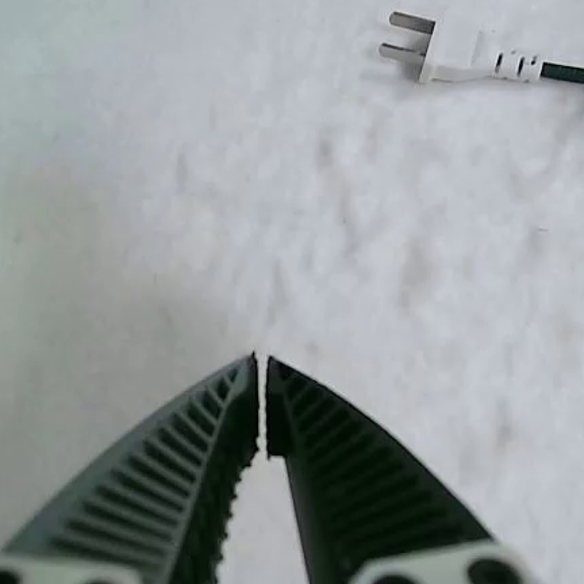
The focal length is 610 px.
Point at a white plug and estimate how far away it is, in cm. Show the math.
Location: (460, 52)
Edges: (381, 45), (539, 56)
Apparent size = √((539 − 381)² + (56 − 45)²) = 158 px
Actual size ≈ 5.1 cm
Depth = focal length × actual size / apparent size = 610 × 5.1 / 158 = 19.7 cm
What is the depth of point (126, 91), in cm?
22.7
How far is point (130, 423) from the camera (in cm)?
18.9
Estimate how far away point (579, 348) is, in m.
0.174
